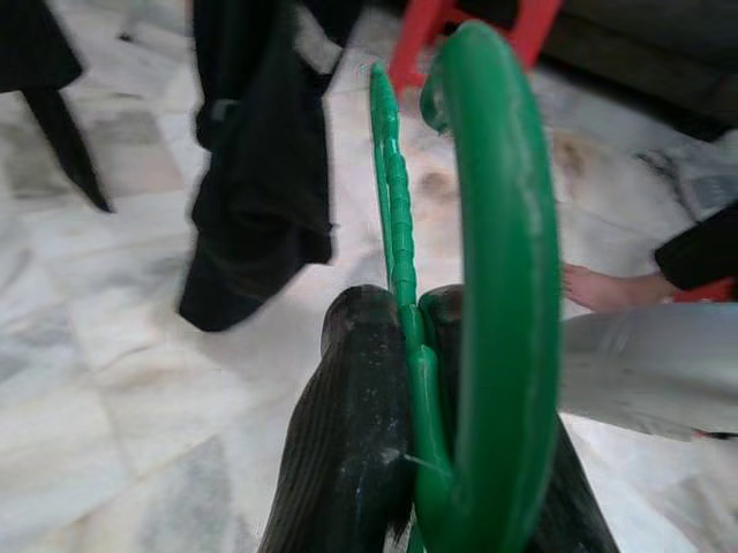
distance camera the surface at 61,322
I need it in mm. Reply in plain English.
Around 818 millimetres.

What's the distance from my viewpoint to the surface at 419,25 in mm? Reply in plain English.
Its depth is about 985 millimetres.

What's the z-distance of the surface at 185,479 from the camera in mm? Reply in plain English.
The depth is 744 millimetres.

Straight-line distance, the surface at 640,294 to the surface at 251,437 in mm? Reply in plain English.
831 millimetres

